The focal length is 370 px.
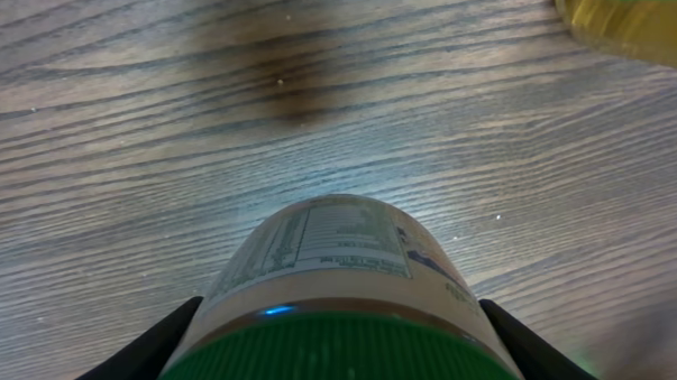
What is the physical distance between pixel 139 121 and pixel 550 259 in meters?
0.235

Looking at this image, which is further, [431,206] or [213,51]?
[431,206]

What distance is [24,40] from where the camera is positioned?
0.132m

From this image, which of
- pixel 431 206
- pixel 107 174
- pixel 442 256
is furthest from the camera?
pixel 431 206

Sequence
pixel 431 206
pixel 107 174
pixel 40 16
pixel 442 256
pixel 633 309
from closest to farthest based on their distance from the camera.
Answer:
pixel 442 256, pixel 40 16, pixel 107 174, pixel 431 206, pixel 633 309

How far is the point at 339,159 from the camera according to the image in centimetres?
17.2

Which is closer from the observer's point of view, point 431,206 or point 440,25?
point 440,25

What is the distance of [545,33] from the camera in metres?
0.155

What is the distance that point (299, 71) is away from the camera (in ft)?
0.493

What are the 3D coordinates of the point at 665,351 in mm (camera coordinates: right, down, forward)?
(258, 128, 286)

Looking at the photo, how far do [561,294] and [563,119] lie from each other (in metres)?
0.126

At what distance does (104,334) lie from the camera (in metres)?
0.206

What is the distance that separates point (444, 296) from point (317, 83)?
0.110 metres

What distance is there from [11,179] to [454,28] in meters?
0.199

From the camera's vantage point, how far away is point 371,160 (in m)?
0.174

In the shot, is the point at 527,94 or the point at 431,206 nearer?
the point at 527,94

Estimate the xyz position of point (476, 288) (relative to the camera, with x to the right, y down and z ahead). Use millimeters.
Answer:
(85, 61, 225)

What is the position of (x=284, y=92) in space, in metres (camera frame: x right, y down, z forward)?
(-0.023, -0.041, 0.153)

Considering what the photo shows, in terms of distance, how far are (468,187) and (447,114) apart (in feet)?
0.141

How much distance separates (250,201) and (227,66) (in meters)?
0.063

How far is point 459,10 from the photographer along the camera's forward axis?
0.146 metres

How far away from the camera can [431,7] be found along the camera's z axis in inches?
5.69

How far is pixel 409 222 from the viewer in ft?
0.324
